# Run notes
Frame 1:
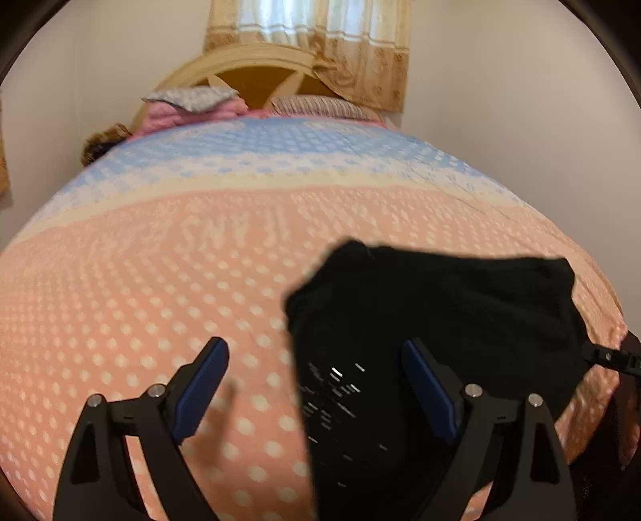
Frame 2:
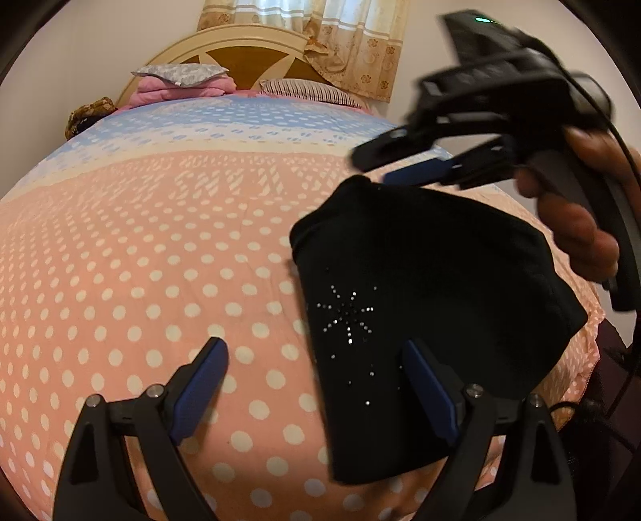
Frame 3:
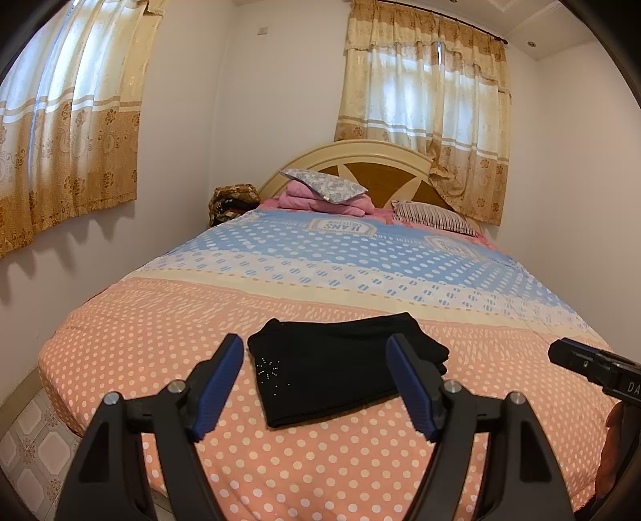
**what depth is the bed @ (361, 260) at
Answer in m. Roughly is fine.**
0.78m

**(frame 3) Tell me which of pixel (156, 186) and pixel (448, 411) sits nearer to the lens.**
pixel (448, 411)

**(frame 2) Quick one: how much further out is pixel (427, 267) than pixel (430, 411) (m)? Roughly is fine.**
0.07m

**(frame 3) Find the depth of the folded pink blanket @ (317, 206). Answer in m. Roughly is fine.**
1.43m

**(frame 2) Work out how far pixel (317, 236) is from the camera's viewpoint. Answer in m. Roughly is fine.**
0.16m

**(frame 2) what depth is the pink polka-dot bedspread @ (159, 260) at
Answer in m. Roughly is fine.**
0.16m

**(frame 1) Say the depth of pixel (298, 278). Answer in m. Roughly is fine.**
0.22m

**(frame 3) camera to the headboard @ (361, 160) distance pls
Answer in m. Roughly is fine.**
1.71m

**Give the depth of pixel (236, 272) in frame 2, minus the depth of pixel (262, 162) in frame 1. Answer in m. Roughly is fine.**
-0.31m

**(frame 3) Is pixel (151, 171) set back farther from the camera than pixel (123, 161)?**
yes

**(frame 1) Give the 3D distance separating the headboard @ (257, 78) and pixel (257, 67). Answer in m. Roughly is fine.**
0.09m

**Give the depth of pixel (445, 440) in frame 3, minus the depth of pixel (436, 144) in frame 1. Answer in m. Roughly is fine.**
-1.74m

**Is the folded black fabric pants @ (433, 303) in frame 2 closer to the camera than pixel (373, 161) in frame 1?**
yes

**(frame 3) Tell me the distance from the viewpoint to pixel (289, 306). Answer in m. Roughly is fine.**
0.51m

